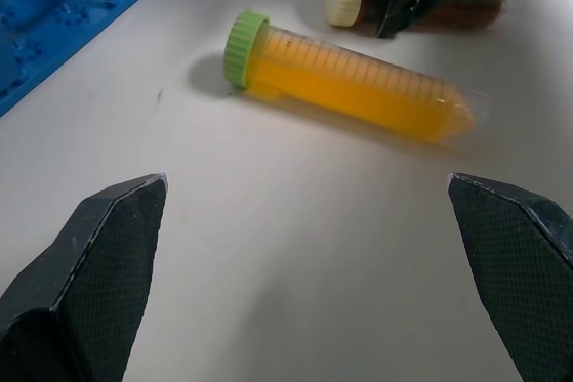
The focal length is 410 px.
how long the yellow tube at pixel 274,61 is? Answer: Roughly 11.4 cm.
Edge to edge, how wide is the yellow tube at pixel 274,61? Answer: Roughly 2.7 cm.
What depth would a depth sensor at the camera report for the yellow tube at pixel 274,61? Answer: Roughly 18.1 cm.
